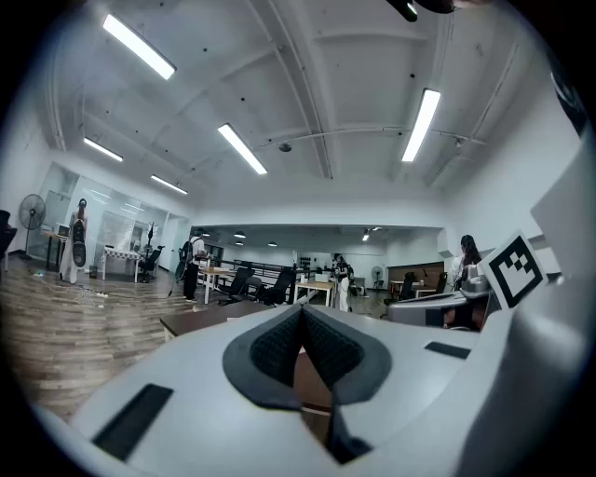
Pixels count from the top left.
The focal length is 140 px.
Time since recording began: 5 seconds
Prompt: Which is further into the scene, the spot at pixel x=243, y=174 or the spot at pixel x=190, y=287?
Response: Between the spot at pixel x=190, y=287 and the spot at pixel x=243, y=174, the one that lies farther from the camera is the spot at pixel x=243, y=174.

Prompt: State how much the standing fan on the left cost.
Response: Can't tell from the photo.

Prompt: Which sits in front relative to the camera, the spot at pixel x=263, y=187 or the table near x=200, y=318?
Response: Comparing the spot at pixel x=263, y=187 and the table near x=200, y=318, the smaller distance from the camera belongs to the table near x=200, y=318.

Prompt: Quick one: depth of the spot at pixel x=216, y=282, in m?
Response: The spot at pixel x=216, y=282 appears at a camera distance of 3.88 m.

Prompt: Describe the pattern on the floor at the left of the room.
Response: The floor has a wood-plank pattern in mixed brown and grey tones.

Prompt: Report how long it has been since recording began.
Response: 5 seconds.

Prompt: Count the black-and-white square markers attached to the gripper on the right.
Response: There is one square marker on the right.

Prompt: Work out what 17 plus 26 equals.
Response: 17 plus 26 equals 43.

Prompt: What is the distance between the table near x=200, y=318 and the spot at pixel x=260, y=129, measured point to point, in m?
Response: The straight-line distance between the table near x=200, y=318 and the spot at pixel x=260, y=129 is 3.09 m.

